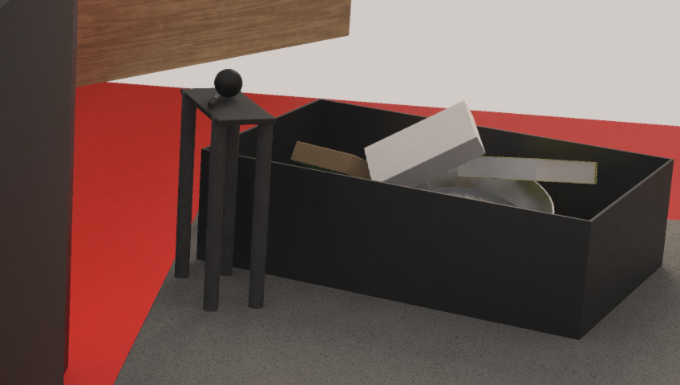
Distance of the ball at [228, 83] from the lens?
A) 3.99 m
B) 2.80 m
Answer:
B
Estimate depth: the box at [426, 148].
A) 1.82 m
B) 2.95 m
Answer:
B
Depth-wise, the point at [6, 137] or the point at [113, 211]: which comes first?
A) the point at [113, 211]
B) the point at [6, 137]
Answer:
B
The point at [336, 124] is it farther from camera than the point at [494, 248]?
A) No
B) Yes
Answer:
B
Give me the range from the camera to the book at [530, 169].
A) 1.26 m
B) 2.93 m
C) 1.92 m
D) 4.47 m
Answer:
B
